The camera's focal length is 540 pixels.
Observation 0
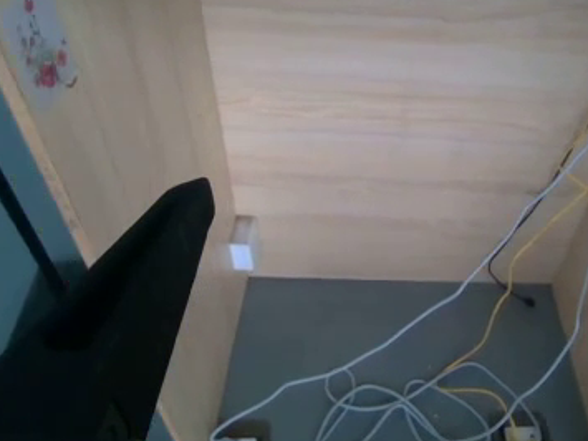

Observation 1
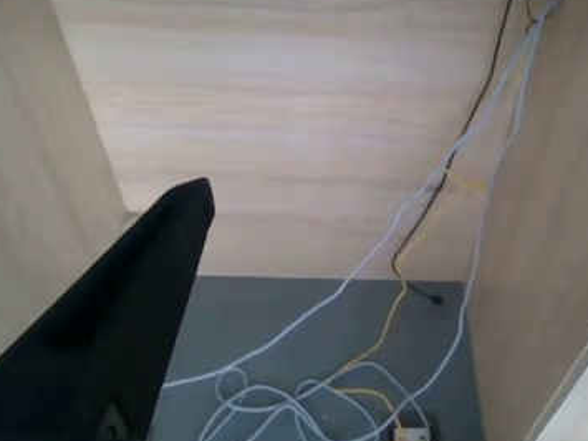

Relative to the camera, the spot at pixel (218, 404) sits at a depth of 1179 millimetres.
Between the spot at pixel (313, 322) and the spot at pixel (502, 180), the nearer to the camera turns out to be the spot at pixel (502, 180).
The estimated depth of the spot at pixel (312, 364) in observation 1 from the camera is 1205 millimetres.
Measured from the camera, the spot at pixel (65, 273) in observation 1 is 994 millimetres away.
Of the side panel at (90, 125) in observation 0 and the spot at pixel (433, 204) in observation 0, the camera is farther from the spot at pixel (433, 204) in observation 0.
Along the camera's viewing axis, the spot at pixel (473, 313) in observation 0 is 1242 millimetres out.
